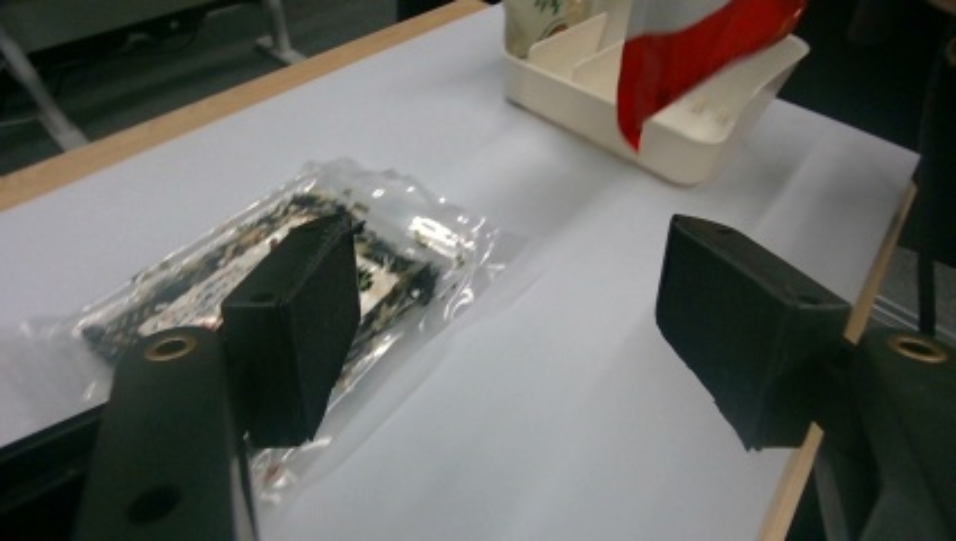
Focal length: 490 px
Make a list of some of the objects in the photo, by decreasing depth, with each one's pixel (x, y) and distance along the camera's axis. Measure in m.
- white plastic tray: [569, 80], 0.506 m
- clear plastic snack bag: [422, 260], 0.327 m

